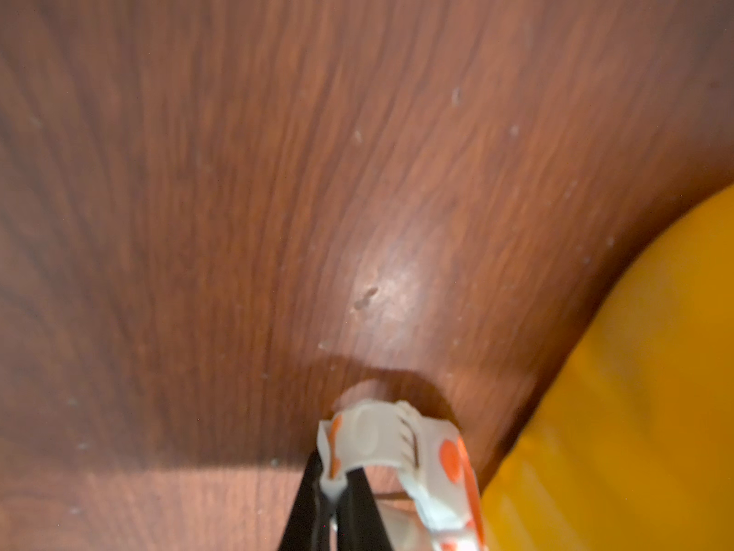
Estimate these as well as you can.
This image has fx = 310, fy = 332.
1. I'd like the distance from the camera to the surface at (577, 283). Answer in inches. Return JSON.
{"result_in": 3.4}
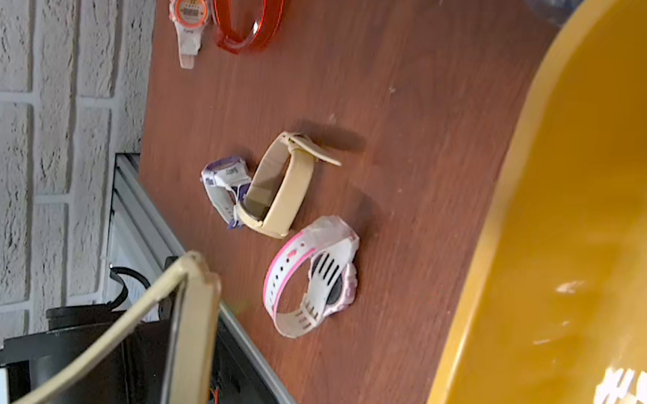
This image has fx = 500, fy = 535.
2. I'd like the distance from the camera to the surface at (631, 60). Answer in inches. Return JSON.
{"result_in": 5.0}
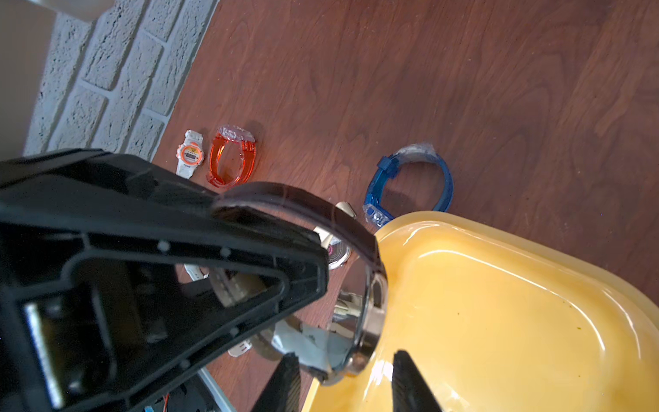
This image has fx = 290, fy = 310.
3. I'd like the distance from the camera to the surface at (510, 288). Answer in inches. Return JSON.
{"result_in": 7.7}
